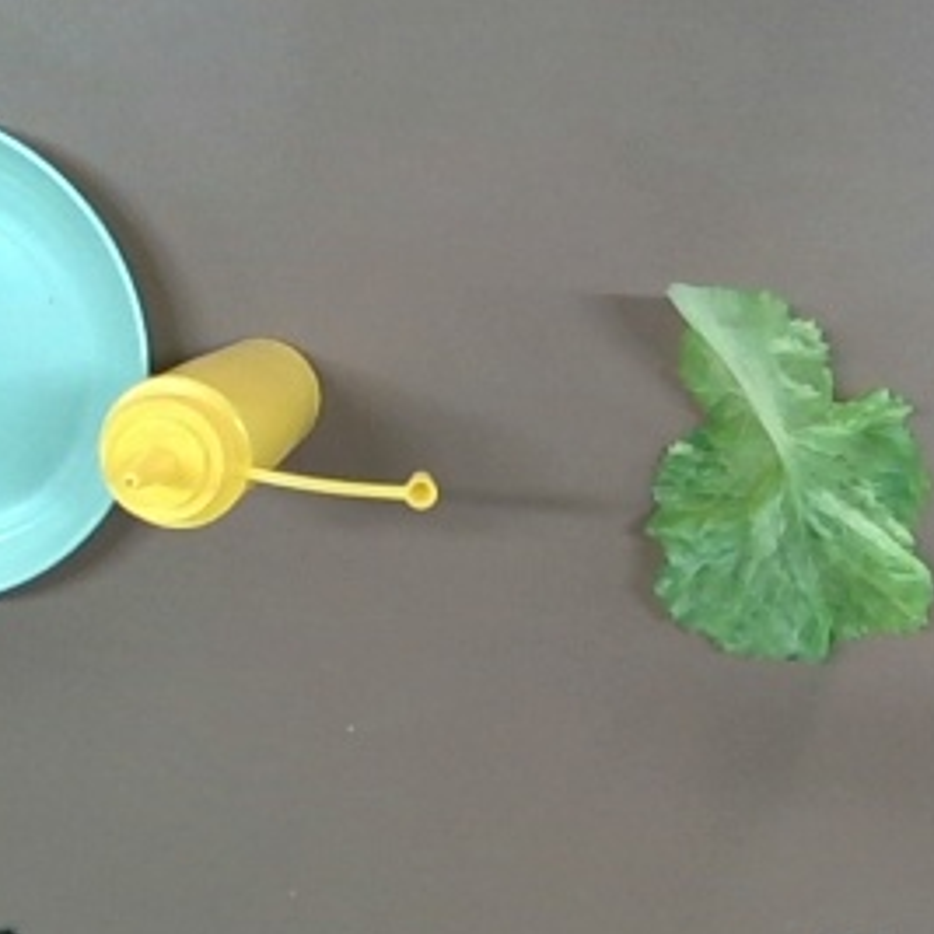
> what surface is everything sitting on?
A plain, flat grey-brown surface.
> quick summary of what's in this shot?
A yellow squeeze bottle with its cap strap sticking out stands by a partly visible teal plate on the left, with a green lettuce leaf on the right.
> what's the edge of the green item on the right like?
frilly and ruffled
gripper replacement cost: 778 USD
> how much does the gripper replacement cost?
778 USD
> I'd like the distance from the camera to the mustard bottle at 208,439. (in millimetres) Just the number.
410
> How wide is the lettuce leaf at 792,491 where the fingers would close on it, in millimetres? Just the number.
108
